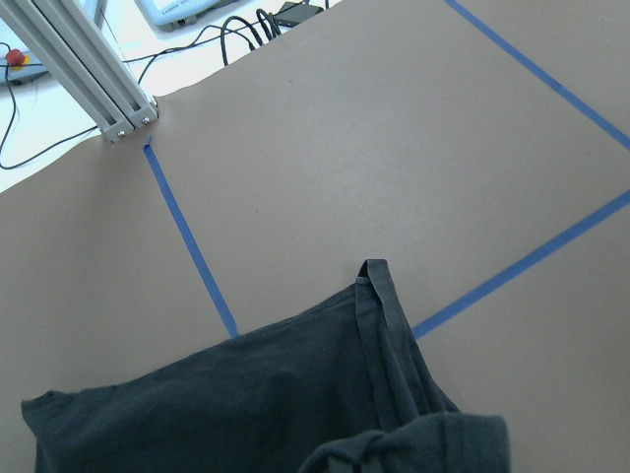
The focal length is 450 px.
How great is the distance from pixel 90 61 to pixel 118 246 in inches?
7.40

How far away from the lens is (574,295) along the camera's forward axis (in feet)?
1.198

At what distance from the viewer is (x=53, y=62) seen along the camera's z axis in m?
0.440

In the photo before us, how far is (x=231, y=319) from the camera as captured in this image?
415 mm

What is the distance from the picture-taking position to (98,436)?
1.226 ft

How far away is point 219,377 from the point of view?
367 mm

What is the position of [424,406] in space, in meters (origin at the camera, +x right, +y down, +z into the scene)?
(0.079, 0.125, 0.331)

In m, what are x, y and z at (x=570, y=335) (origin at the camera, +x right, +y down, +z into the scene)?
(0.197, 0.078, 0.352)

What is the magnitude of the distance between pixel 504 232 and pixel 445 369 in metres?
0.133

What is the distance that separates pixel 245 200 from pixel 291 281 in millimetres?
107

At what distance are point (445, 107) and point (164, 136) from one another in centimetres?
32.0

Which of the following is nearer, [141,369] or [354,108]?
[141,369]

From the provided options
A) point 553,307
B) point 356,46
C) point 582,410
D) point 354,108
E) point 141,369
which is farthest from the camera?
point 356,46

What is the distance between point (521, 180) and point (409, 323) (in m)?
0.171

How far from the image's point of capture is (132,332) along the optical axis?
42.8 centimetres

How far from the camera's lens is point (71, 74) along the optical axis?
456mm

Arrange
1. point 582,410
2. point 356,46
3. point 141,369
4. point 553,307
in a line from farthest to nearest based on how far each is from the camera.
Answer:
point 356,46
point 141,369
point 553,307
point 582,410

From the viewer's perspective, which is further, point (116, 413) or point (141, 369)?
point (141, 369)

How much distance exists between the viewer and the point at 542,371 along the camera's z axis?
0.344m

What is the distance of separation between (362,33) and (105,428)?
1.634ft

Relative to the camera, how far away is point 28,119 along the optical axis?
767mm

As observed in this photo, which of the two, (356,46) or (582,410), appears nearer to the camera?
(582,410)

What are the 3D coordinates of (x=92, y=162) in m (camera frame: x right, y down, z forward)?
(-0.266, -0.087, 0.540)
